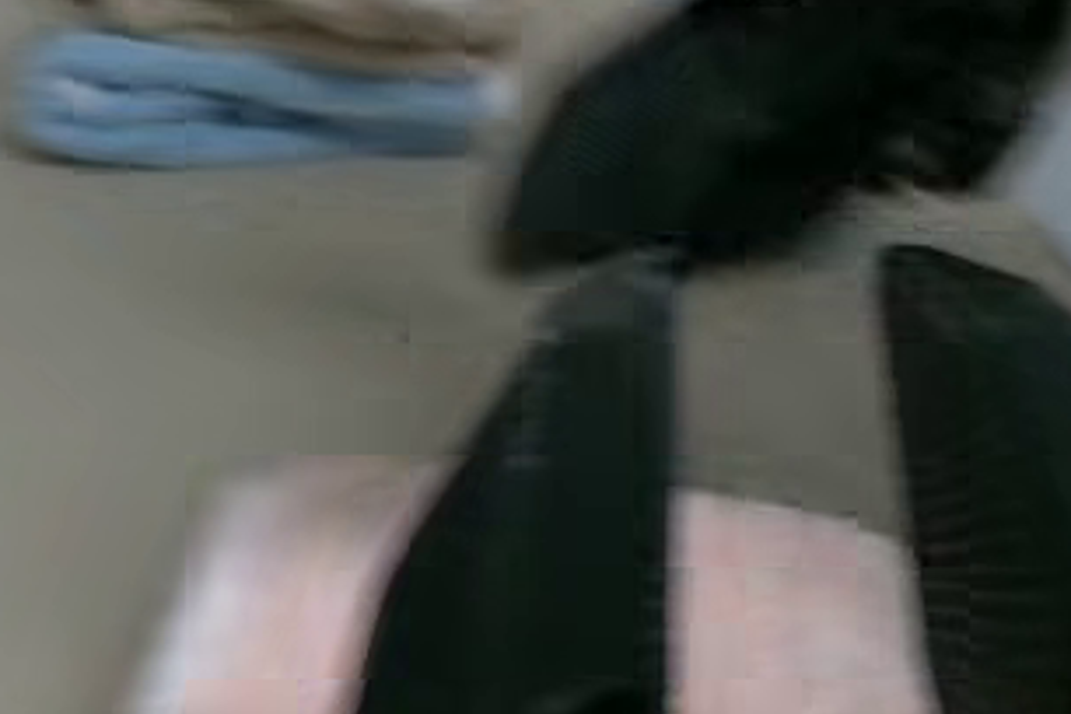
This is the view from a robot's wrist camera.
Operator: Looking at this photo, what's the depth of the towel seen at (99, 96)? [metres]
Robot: 0.404
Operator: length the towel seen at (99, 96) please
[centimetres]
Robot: 13.6
